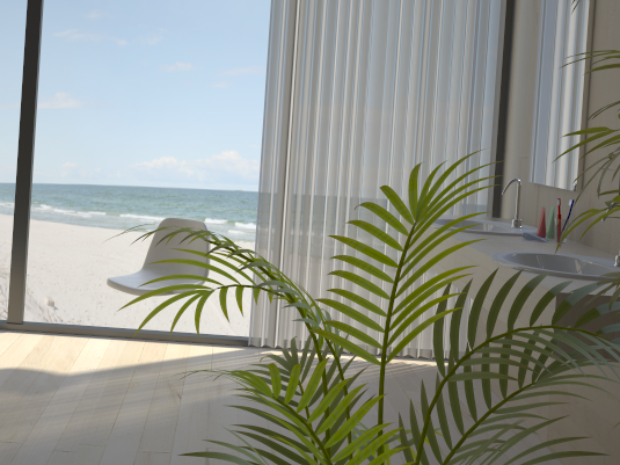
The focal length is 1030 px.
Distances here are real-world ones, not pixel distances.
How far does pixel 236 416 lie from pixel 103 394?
584 millimetres

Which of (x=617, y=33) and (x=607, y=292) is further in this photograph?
(x=617, y=33)

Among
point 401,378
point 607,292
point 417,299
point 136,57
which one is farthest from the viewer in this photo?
point 136,57

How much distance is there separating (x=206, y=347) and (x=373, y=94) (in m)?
1.56

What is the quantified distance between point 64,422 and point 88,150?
11822 mm

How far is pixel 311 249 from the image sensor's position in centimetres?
533

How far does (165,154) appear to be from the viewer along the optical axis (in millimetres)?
15472

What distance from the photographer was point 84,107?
49.9ft

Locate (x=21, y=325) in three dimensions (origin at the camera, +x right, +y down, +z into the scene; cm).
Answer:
(-151, 49, 532)

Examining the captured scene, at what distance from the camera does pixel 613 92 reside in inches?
155

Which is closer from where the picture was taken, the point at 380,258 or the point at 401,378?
the point at 380,258

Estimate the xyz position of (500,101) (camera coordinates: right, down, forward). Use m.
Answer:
(0.98, -0.68, 5.39)

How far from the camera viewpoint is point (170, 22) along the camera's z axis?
1526 centimetres

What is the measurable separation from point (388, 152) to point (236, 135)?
34.2 feet

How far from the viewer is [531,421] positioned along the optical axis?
4352mm

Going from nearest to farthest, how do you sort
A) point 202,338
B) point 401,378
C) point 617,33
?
point 617,33, point 401,378, point 202,338

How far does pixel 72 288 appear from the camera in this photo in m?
15.5

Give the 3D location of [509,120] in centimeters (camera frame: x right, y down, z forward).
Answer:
(102, -58, 535)

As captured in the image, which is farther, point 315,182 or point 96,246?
point 96,246

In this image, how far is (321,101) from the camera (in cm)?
525

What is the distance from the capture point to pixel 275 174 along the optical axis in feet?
17.3

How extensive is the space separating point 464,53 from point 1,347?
2724 mm

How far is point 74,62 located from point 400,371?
36.5 ft
